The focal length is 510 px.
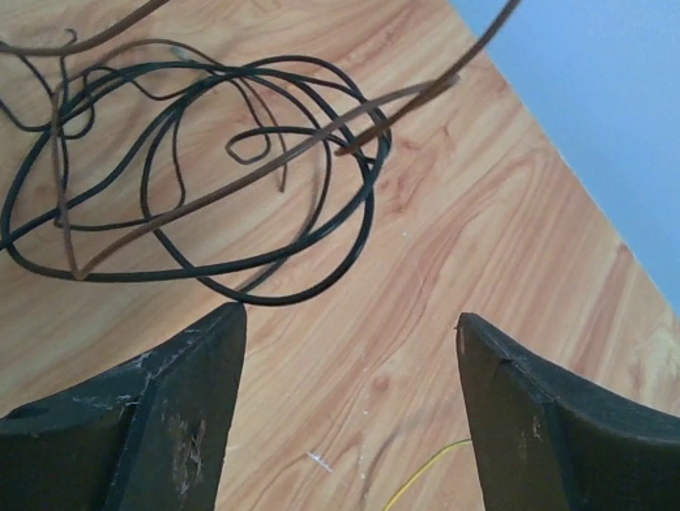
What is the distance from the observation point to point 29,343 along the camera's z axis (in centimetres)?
16.8

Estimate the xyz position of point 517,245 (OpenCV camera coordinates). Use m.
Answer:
(0.116, -0.007, 0.331)

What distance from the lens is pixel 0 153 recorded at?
0.181 metres

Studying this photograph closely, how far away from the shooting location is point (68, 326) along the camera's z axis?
0.576ft

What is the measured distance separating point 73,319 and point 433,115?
0.781ft

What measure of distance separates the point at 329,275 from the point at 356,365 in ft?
0.143

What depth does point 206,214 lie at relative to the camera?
8.54 inches

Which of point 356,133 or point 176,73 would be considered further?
point 356,133

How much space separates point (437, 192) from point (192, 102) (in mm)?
148

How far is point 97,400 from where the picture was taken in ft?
0.263

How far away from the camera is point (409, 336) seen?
0.843 ft

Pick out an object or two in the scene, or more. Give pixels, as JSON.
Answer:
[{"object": "thin yellow strand", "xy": [398, 493]}, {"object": "wires", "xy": [201, 173]}]

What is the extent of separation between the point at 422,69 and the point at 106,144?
210 millimetres

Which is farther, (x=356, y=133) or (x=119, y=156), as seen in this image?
(x=356, y=133)

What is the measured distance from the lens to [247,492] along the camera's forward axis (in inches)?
7.52

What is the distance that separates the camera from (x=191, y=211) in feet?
0.693

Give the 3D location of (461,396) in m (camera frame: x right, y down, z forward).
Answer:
(0.063, 0.074, 0.264)

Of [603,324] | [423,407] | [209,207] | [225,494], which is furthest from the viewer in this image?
[603,324]
